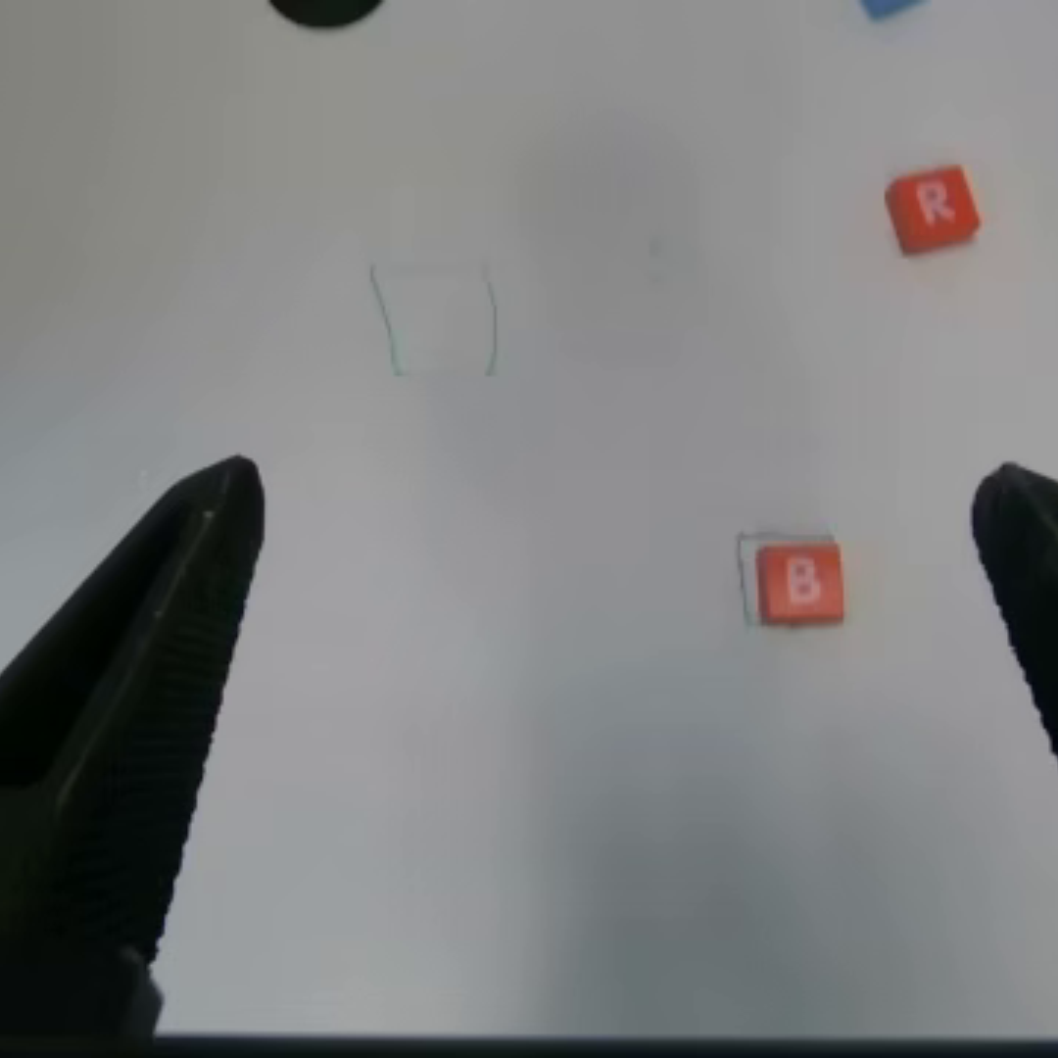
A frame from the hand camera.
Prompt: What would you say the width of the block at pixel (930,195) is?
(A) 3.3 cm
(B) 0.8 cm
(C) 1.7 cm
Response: (A)

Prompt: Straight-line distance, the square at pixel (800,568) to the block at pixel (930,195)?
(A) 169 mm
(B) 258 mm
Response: (A)

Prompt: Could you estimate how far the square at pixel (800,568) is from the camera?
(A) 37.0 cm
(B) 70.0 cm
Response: (A)

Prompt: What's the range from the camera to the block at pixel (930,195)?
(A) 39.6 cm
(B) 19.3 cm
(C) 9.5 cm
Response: (A)

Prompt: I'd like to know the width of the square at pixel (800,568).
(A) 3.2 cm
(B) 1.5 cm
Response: (A)

